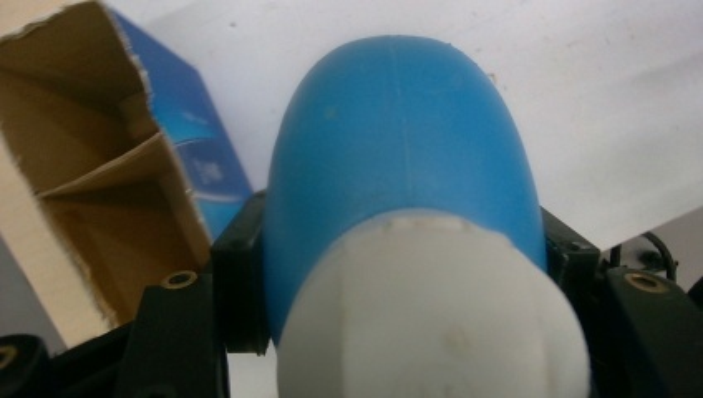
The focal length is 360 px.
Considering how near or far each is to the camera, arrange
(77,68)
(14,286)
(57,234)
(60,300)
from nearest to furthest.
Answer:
(57,234) → (77,68) → (60,300) → (14,286)

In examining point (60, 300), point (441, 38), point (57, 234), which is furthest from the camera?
point (60, 300)

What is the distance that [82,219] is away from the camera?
26.9 cm

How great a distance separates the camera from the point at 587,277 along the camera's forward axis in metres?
0.088

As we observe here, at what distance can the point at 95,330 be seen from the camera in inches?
17.49

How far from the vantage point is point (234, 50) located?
393mm

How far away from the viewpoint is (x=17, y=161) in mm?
237

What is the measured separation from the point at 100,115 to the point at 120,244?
14.1 centimetres

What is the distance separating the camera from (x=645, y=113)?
0.411m

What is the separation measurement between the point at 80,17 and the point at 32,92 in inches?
3.05

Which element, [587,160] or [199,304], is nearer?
[199,304]

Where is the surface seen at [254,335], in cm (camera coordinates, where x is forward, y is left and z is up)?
(9.2, 2.5, -3.5)

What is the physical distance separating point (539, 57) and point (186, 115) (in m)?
0.374

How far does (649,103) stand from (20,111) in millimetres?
600

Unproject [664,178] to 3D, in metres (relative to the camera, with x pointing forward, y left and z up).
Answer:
(0.419, -0.366, 0.025)

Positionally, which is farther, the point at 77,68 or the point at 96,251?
the point at 77,68

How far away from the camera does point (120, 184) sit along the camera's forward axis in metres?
0.321

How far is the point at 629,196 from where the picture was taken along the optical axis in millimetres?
420

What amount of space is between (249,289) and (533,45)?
1.417 feet

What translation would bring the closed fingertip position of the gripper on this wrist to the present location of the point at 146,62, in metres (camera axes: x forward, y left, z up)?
(0.144, 0.157, 0.106)

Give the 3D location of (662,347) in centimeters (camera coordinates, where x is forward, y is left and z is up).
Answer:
(6.5, -5.7, -2.7)

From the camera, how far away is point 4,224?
0.428 metres

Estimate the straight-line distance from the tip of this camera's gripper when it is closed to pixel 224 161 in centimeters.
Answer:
27.2

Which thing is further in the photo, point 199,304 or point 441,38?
point 441,38

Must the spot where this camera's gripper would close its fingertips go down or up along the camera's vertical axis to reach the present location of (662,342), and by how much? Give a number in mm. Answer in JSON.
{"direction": "down", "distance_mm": 19}

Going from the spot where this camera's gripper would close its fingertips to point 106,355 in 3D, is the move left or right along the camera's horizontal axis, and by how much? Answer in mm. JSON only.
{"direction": "left", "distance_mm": 63}

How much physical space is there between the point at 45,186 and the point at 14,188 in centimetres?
25.3
